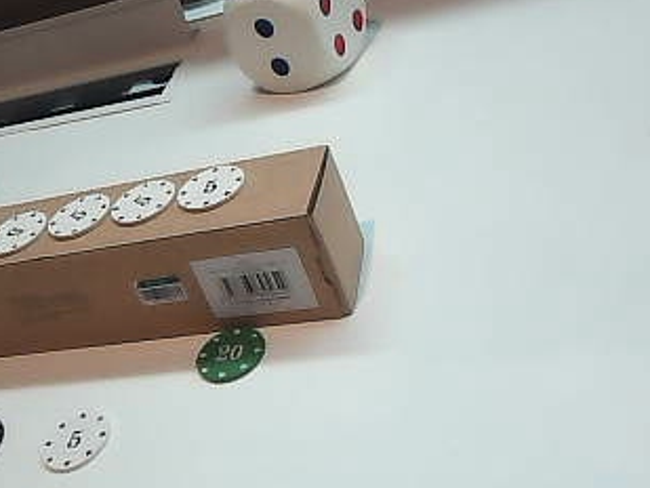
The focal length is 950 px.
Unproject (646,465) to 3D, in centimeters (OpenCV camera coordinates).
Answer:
(12.2, 8.4, 37.8)

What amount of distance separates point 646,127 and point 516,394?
7.93 inches

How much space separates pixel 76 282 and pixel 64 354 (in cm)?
5.7

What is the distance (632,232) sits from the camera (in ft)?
1.587

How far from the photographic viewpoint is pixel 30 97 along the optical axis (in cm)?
89.8

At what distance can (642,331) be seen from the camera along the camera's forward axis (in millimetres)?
432

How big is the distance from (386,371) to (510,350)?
58 millimetres

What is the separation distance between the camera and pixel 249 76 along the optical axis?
73.4cm

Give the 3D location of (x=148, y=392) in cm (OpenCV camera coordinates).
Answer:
(-9.4, 7.9, 50.2)

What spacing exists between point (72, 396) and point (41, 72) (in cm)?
49.1

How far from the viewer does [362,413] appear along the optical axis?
17.44 inches

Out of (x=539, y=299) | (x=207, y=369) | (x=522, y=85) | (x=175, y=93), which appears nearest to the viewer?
(x=539, y=299)

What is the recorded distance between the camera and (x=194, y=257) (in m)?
0.493

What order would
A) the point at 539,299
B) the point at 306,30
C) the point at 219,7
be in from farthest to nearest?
the point at 219,7
the point at 306,30
the point at 539,299

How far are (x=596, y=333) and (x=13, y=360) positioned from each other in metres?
0.333

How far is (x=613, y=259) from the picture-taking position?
0.473 metres

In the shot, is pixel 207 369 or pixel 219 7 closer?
pixel 207 369

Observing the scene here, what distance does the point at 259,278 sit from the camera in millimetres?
494

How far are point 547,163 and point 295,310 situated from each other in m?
0.168

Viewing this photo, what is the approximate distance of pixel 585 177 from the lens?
53.0cm

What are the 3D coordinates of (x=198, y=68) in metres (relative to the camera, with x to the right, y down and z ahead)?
(-0.109, -0.151, 0.818)

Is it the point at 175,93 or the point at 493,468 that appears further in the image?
the point at 175,93

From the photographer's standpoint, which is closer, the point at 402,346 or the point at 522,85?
the point at 402,346
